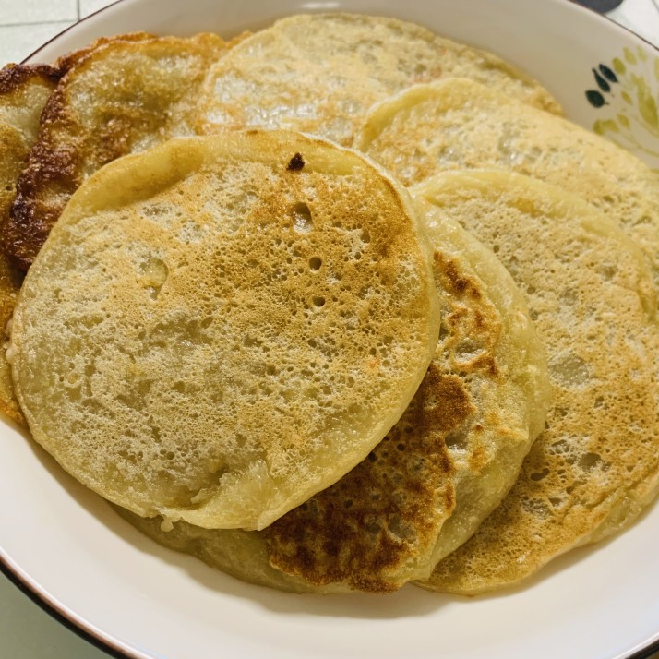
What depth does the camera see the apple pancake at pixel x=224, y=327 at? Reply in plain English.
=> Depth: 11.0 in.
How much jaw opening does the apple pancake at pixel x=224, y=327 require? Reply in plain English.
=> 4.4 in or so.
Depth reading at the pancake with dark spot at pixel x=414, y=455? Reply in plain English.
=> Close to 11.1 in.
